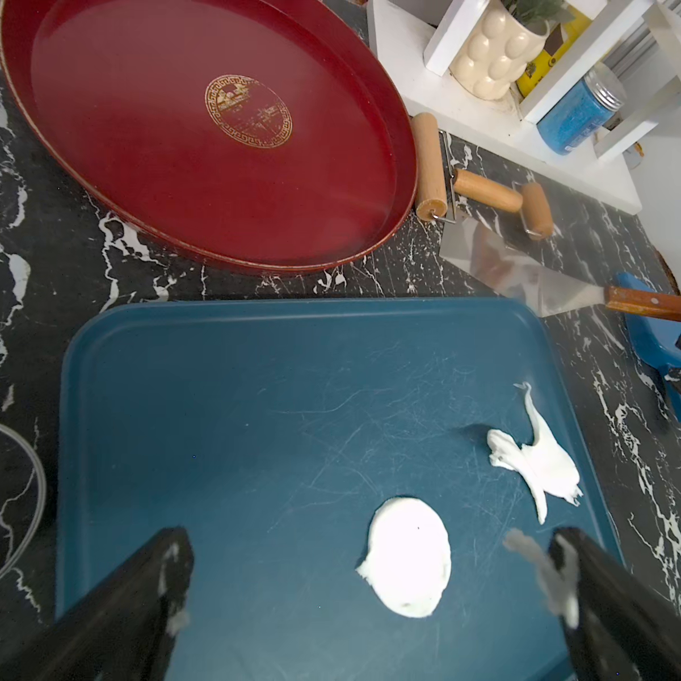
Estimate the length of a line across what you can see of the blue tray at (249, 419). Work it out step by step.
Real size: about 38.6 cm
Edge pixels: (58, 489), (599, 489)
Size in the image = 599 - 58 = 541 px
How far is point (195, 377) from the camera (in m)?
0.225
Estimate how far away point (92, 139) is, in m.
0.246
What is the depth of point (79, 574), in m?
0.174
